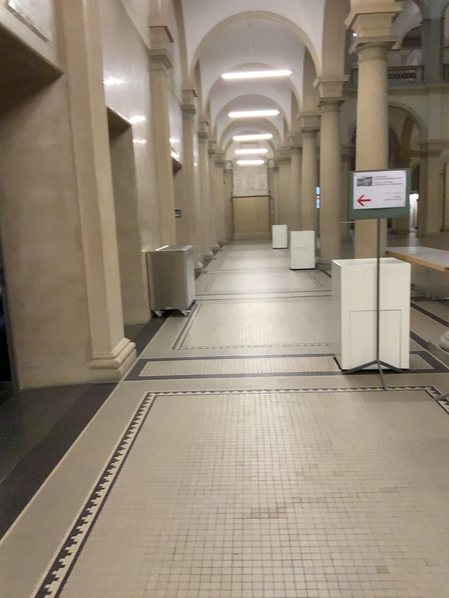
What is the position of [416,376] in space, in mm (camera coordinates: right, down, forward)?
(1698, 702, 4438)

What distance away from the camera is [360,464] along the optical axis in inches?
115

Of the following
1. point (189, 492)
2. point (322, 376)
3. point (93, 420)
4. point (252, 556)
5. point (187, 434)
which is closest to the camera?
point (252, 556)

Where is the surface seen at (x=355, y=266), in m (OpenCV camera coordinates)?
(1.17, -0.28, 4.48)

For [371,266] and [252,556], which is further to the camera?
[371,266]

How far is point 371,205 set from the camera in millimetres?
4160

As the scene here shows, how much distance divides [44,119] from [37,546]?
11.1 feet

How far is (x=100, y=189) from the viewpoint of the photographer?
14.7 feet

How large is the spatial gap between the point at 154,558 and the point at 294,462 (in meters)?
1.08

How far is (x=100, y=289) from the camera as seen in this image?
15.3ft

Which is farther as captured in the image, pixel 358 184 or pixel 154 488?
pixel 358 184

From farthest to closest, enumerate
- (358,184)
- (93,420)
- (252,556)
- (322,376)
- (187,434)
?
(322,376) > (358,184) > (93,420) > (187,434) > (252,556)

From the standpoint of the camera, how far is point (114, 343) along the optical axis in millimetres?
4938

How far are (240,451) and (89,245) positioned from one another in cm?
242

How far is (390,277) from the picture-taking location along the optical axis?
14.6ft

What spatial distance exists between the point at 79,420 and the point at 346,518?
83.2 inches

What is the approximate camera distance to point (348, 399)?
3951mm

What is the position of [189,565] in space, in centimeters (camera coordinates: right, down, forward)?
(-15, 115, 215)

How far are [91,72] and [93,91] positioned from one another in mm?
156

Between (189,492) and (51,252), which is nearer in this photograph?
(189,492)

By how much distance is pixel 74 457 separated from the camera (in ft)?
10.4

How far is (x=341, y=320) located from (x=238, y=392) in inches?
46.3

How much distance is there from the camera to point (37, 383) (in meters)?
4.54
